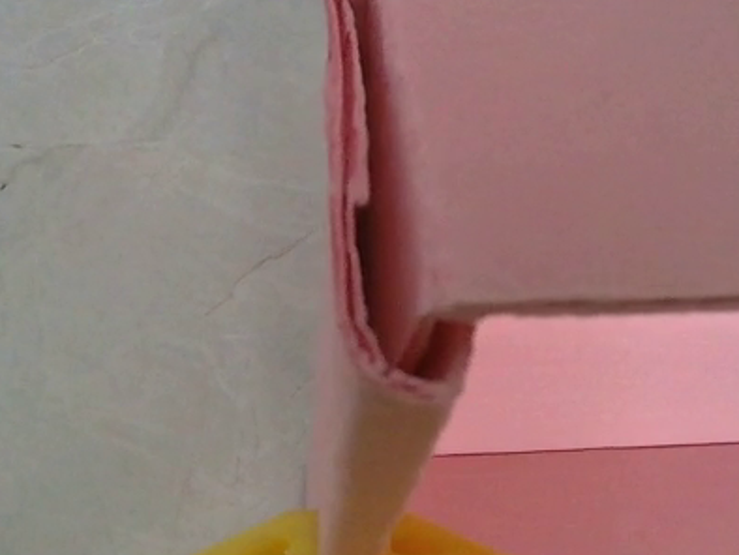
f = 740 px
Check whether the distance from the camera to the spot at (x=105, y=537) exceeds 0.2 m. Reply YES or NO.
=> NO
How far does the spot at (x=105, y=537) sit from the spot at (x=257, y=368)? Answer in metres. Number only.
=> 0.042
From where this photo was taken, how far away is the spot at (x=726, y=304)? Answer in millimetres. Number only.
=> 46
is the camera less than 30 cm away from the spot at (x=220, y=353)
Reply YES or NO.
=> YES
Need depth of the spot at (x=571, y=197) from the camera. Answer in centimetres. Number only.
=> 4.9
